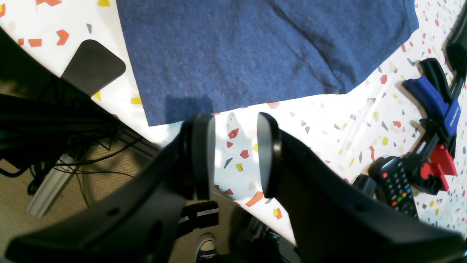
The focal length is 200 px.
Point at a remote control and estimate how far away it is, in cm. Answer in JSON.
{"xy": [386, 171], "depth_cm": 25.6}
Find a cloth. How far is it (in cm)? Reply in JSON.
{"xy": [226, 54], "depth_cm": 19.7}
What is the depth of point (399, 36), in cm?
28.0
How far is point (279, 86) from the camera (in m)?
0.218
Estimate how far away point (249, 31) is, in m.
0.204
